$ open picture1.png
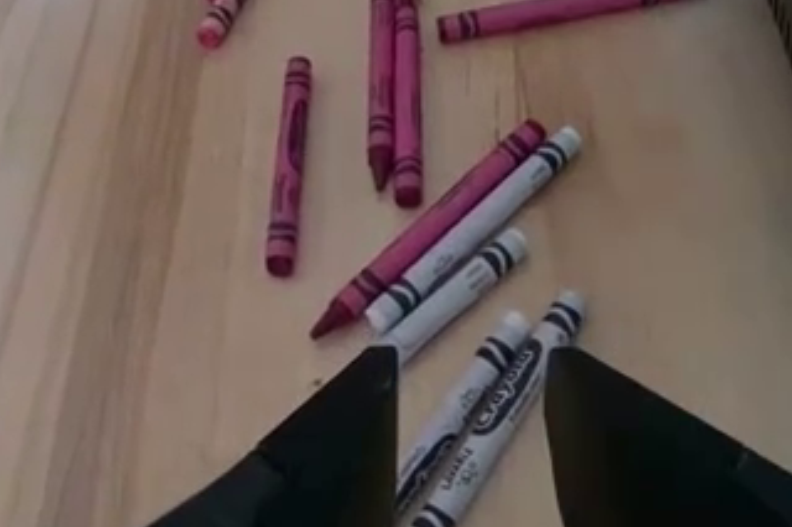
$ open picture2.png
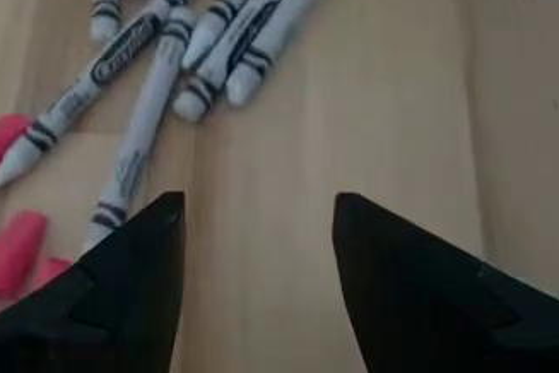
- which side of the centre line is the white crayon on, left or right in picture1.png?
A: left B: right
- B
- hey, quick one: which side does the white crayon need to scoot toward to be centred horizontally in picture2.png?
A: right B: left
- A
